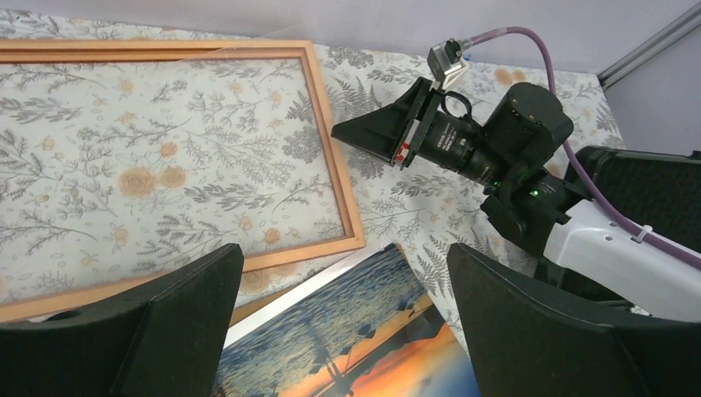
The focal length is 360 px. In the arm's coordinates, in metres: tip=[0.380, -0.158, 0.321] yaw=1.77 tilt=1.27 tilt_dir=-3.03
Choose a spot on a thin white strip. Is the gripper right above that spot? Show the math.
Thin white strip: at (246, 326)
Where the gripper would land: (277, 311)
Offset right in the picture ~ -0.033 m
Offset up in the picture ~ -0.018 m
Picture right, in the arm's axes = (cos(yaw), sin(yaw)) = (cos(1.77), sin(1.77)) = (-0.198, 0.980)
Picture up, in the arm's axes = (-sin(yaw), cos(yaw)) = (-0.980, -0.198)
Move = offset right * picture right + offset up * picture up = -0.033 * (-0.198, 0.980) + (-0.018) * (-0.980, -0.198) = (0.024, -0.029) m
Goal = tip + move = (0.380, -0.158) + (0.024, -0.029) = (0.404, -0.187) m
Distance to move = sqrt(0.024**2 + (-0.029)**2) = 0.038 m
Lined up (within 0.02 m)? 0.038 >= 0.02, so no
